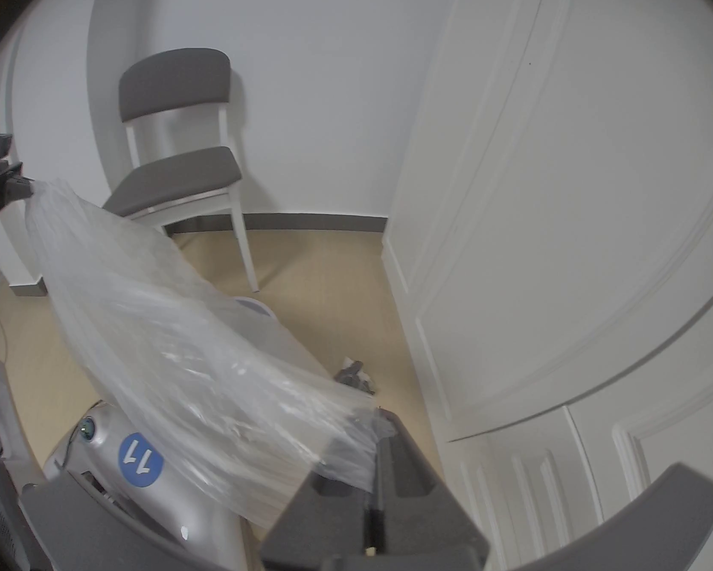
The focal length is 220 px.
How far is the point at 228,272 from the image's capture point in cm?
84.0

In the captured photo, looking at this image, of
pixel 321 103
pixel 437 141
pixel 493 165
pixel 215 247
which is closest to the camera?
pixel 493 165

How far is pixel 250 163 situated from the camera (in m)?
0.821

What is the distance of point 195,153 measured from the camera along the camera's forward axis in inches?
23.05

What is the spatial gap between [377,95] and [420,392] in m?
1.067

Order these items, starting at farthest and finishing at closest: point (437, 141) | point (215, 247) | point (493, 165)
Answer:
point (215, 247), point (437, 141), point (493, 165)

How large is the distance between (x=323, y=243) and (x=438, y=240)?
2.110ft

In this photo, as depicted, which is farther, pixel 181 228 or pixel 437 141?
pixel 181 228

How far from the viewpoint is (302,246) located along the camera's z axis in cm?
101.4

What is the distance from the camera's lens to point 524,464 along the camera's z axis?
223 millimetres

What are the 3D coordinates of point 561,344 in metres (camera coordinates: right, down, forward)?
(0.265, 0.074, 0.211)

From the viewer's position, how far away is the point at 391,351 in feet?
2.326

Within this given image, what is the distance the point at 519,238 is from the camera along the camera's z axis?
28.8 centimetres

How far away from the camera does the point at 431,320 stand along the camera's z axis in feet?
1.840

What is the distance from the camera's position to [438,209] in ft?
1.690

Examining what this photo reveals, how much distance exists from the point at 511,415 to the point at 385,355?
1.485 ft

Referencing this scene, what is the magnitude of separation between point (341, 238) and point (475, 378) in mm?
891

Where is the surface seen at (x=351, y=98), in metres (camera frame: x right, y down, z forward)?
(-0.026, -0.710, 0.694)

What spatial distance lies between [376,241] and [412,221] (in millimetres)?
466

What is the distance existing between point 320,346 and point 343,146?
0.786m

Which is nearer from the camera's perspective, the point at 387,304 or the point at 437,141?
the point at 437,141

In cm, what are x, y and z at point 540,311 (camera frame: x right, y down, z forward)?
(25.8, 3.3, 25.0)

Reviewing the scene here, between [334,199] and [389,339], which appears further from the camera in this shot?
[334,199]
